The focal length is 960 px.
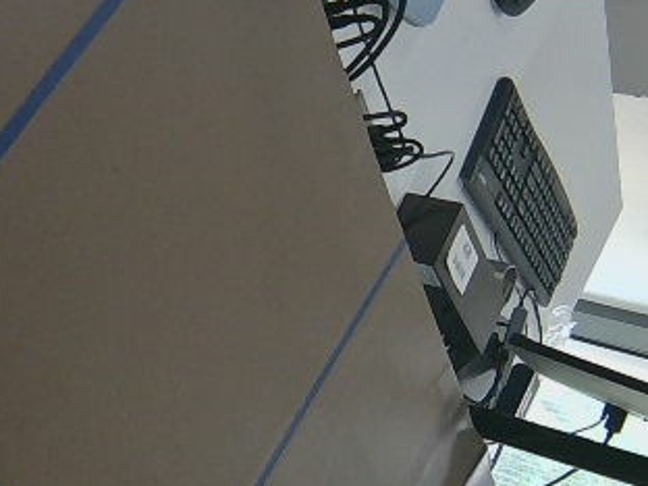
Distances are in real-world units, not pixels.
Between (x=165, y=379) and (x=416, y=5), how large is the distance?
49.5cm

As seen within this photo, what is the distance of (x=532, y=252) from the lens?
143.5cm

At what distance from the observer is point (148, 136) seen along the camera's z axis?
56.9 centimetres

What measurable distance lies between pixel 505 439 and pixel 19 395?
90.4cm

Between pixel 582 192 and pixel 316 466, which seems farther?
pixel 582 192

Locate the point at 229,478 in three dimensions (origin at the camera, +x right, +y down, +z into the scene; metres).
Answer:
(-0.071, 0.181, 0.726)

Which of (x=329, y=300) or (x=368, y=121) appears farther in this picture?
(x=368, y=121)

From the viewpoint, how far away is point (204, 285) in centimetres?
64.6

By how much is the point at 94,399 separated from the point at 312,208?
24.5 centimetres

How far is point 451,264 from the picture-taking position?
109.3cm

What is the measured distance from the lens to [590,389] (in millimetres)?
1146

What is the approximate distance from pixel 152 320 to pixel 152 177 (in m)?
0.094

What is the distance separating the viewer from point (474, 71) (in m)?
1.163

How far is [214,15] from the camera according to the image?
595 millimetres

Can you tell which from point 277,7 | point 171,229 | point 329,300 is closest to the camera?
point 171,229

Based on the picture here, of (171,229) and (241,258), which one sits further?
(241,258)

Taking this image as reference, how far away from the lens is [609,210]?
1749mm

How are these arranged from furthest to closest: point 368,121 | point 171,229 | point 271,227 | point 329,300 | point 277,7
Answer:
point 368,121
point 329,300
point 271,227
point 277,7
point 171,229

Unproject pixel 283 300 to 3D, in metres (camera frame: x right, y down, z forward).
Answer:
(-0.031, 0.043, 0.734)

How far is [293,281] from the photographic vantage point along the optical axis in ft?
2.435

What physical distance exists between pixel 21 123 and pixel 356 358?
0.447 m

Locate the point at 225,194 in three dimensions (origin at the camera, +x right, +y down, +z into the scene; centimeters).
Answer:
(-6.6, -3.3, 64.5)

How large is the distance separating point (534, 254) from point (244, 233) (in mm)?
850
